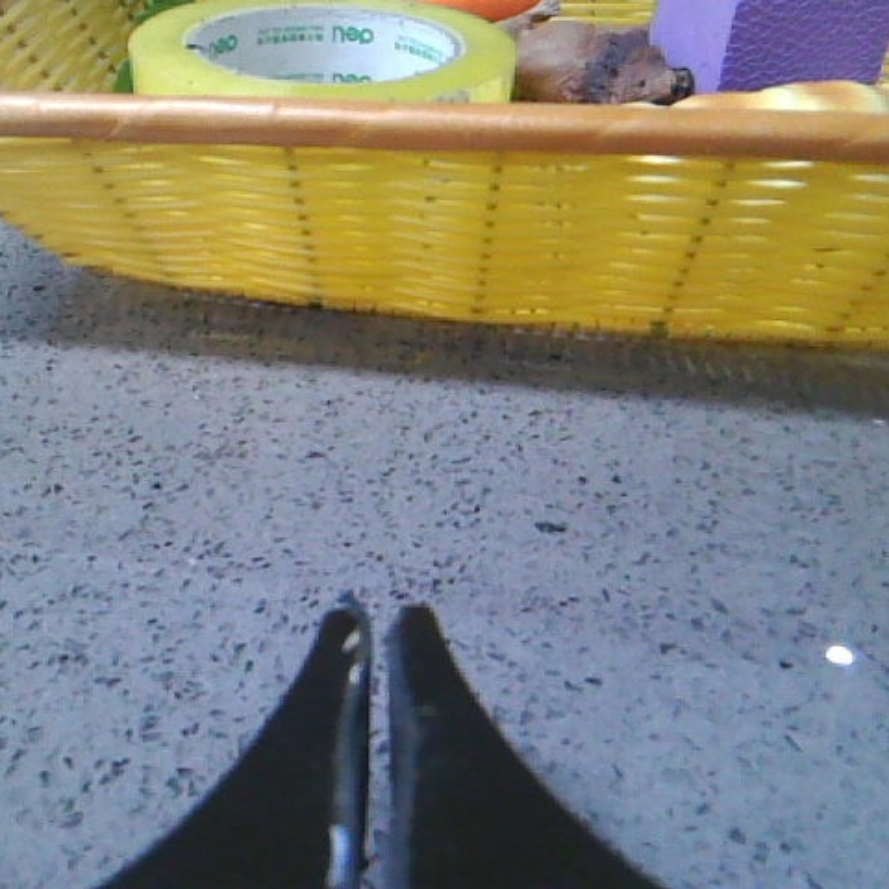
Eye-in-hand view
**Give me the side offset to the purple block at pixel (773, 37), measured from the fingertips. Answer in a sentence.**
To line the gripper up with the purple block at pixel (773, 37), it needs to move 13.7 cm to the right.

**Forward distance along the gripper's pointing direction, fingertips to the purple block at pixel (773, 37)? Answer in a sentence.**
The forward offset of the purple block at pixel (773, 37) from the gripper's fingertips along the approach axis is 23.1 cm.

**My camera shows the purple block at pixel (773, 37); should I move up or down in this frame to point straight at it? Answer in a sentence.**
For the jaws to point directly at the purple block at pixel (773, 37), the camera frame direction is up.

